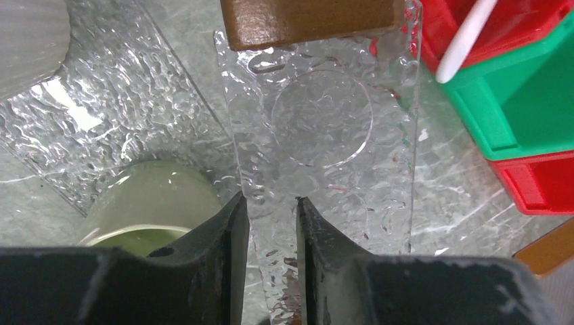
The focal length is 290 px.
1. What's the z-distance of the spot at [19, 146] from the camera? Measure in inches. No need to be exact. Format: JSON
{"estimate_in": 7}
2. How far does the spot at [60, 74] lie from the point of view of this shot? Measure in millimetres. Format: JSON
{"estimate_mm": 174}
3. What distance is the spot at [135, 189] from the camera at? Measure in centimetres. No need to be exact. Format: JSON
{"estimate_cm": 17}
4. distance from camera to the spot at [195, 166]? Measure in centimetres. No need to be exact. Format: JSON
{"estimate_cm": 22}
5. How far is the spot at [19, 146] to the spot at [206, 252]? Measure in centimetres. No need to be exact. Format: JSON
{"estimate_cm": 19}
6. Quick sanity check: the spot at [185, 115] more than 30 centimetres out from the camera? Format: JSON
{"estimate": false}
